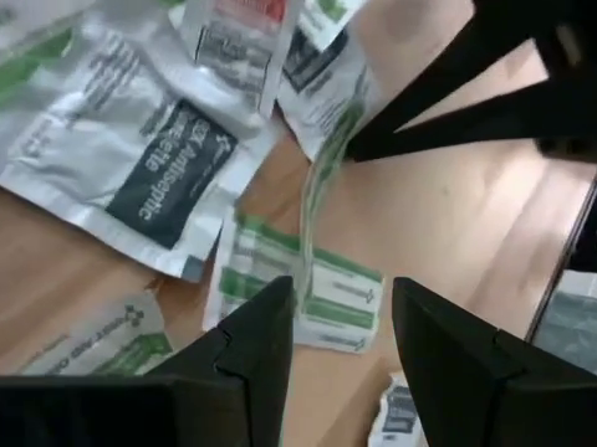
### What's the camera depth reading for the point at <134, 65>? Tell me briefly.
Close to 9.5 cm.

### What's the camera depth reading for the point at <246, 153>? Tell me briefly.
Close to 11.7 cm.

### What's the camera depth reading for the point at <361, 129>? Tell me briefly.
Close to 15.3 cm.

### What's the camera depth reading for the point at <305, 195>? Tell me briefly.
Close to 13.7 cm.

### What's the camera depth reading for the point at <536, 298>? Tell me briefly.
Close to 32.1 cm.

